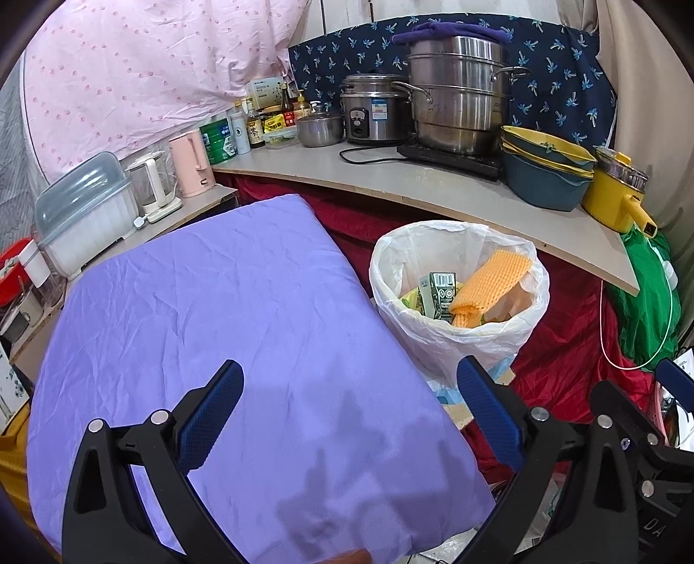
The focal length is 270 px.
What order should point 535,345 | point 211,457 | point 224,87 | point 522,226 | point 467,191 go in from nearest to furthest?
point 211,457
point 522,226
point 467,191
point 535,345
point 224,87

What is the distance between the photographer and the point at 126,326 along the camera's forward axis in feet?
1.038

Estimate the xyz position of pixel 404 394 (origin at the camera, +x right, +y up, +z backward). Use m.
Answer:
(0.055, -0.111, -0.241)

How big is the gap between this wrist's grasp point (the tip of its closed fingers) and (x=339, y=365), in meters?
0.150

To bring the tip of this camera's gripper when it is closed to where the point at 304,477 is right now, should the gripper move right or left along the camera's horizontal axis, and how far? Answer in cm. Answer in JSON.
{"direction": "left", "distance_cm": 3.7}

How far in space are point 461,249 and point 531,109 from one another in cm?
70.7

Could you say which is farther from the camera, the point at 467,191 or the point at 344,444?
the point at 467,191

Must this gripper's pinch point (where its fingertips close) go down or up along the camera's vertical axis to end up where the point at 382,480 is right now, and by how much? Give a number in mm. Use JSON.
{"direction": "down", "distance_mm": 131}

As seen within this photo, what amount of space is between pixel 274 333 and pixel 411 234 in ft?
0.873

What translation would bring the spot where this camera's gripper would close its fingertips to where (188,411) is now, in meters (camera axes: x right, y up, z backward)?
(-0.052, -0.008, 0.062)

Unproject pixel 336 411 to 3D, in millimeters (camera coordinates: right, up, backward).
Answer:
(-11, -123, -231)

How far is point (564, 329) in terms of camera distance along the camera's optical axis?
1.606 feet

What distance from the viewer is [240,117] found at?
0.904 meters

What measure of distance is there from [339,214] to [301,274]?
0.358 metres

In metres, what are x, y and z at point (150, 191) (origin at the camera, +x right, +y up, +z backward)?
(-0.691, 0.314, -0.704)

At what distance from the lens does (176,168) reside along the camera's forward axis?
0.769 meters

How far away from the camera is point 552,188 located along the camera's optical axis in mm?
392

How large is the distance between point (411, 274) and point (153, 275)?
1.607 feet

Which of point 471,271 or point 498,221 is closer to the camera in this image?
point 498,221

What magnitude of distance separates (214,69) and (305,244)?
3.456ft

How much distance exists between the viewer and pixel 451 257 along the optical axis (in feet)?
1.500

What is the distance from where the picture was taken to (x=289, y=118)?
1041 millimetres

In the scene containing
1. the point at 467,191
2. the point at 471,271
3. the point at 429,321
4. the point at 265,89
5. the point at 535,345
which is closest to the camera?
the point at 429,321

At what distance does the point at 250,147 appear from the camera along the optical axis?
1030 millimetres

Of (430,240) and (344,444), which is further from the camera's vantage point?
(430,240)

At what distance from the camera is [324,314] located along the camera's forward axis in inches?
12.90

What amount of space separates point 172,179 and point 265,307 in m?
0.866
